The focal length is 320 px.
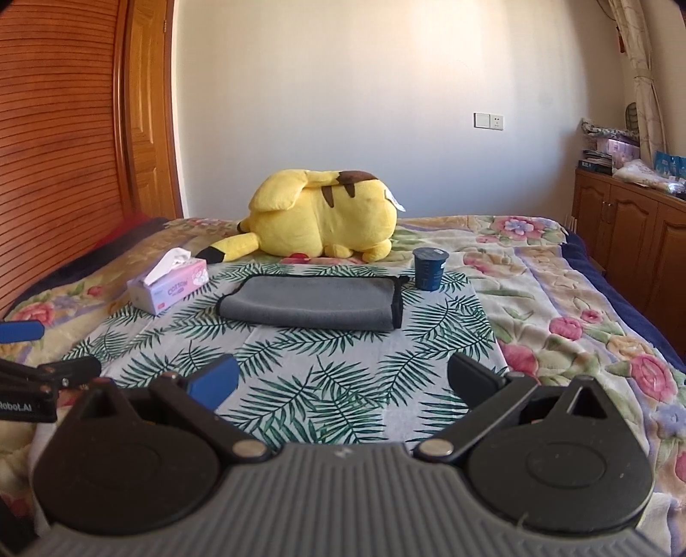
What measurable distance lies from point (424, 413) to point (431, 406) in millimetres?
13

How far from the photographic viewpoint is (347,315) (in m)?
0.46

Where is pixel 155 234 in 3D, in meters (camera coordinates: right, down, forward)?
(-0.623, -0.155, 0.903)

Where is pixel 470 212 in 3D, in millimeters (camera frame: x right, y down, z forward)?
(710, -390, 1668)

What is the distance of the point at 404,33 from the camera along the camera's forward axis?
1.31m

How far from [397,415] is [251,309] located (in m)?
0.28

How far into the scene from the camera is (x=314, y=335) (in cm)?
45.6

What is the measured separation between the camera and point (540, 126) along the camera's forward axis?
1371 mm

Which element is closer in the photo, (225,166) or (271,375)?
(271,375)

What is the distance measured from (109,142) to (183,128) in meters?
1.14

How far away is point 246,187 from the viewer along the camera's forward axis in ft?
6.05

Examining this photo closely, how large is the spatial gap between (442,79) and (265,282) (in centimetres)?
150.4

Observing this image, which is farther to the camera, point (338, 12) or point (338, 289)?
point (338, 12)

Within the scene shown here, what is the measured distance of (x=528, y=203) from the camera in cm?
156.8

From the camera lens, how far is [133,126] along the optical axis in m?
1.34

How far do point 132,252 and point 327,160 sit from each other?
121.7cm

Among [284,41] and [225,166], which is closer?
[284,41]

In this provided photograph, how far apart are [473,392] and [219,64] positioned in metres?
2.14

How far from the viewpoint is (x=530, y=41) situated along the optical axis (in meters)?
1.16

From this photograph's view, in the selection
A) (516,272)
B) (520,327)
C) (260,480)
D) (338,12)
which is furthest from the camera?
(338,12)

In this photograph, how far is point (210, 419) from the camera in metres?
0.07

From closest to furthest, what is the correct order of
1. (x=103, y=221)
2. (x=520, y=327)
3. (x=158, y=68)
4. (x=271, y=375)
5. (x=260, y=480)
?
(x=260, y=480) < (x=271, y=375) < (x=520, y=327) < (x=103, y=221) < (x=158, y=68)

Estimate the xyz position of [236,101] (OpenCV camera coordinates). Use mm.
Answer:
(-655, -1086, 1613)
